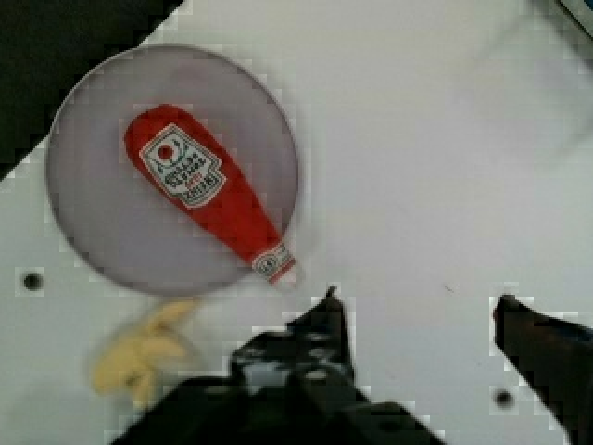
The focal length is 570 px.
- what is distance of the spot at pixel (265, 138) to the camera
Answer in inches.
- 21.4 inches
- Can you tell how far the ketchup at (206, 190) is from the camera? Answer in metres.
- 0.497 metres
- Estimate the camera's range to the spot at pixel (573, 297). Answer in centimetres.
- 55.6 centimetres
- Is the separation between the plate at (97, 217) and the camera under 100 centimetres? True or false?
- true
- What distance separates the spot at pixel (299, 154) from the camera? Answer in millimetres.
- 552 millimetres
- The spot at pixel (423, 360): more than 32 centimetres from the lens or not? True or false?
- true
